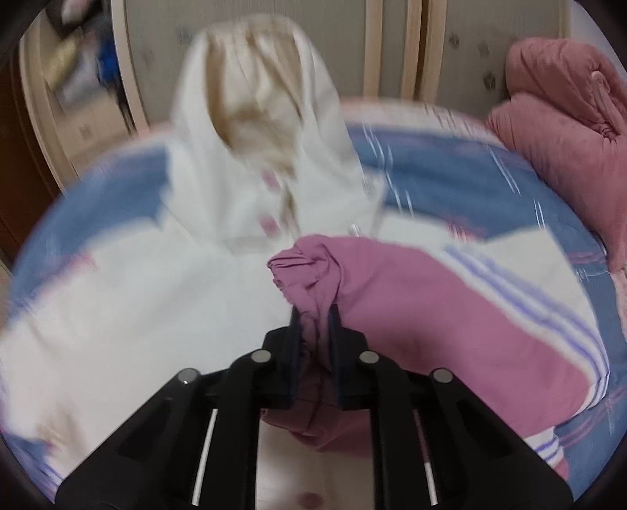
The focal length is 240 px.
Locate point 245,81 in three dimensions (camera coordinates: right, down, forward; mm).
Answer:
(-88, -216, 246)

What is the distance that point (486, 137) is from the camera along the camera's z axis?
0.49m

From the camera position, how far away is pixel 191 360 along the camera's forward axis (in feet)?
0.50

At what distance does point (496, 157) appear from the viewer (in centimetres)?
41.7

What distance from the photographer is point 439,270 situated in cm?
16.0

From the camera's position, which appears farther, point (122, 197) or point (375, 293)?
point (122, 197)

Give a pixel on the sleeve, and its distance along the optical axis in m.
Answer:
[451, 314], 0.136 m

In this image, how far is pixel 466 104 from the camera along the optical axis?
2.174ft

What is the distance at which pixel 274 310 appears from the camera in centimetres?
18.6

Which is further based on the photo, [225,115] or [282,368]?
[225,115]

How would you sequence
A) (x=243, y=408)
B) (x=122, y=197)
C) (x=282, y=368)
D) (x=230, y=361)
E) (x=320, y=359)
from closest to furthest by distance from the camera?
(x=243, y=408) < (x=282, y=368) < (x=320, y=359) < (x=230, y=361) < (x=122, y=197)

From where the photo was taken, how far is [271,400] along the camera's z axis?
2.59 inches

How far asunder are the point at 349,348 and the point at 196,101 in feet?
0.83

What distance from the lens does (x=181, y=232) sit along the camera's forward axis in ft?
0.70

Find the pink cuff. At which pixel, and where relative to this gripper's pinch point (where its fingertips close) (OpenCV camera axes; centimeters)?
(310,275), offset (-0.2, -1.9, 1.5)

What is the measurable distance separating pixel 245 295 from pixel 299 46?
25.5cm

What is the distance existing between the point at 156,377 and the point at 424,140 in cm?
55.9

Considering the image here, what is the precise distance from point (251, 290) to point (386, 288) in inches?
4.32

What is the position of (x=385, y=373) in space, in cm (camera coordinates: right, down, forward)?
(2.3, 4.1, 6.9)
